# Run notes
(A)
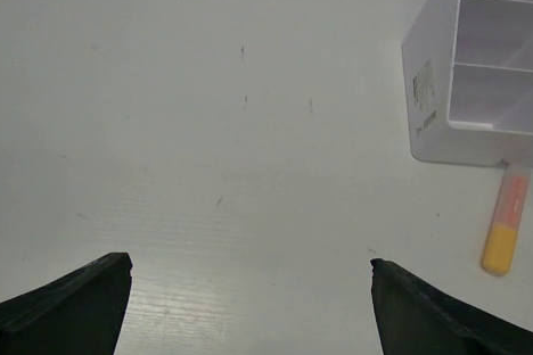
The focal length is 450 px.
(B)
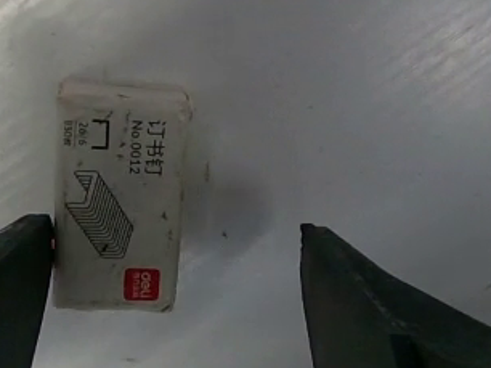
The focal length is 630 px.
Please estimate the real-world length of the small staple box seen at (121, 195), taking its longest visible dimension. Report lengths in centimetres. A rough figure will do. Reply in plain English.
close to 5cm
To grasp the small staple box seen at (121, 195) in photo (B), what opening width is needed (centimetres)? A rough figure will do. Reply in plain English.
Probably around 3cm.
